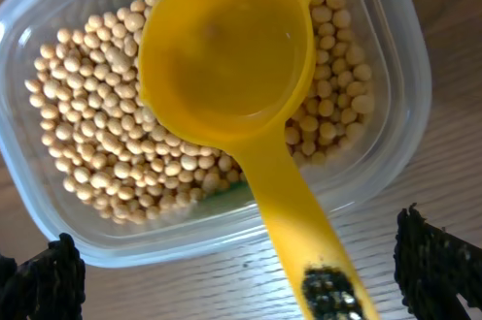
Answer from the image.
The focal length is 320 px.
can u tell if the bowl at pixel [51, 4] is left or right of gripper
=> Left
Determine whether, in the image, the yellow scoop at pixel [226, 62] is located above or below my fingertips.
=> Above
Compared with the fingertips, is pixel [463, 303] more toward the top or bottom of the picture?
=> Bottom
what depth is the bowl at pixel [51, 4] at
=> 0.124 m
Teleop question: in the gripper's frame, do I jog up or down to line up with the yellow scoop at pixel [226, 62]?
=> Up
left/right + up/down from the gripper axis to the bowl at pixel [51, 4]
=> 0.070 m left, 0.070 m up
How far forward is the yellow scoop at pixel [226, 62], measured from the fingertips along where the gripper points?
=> 0.057 m
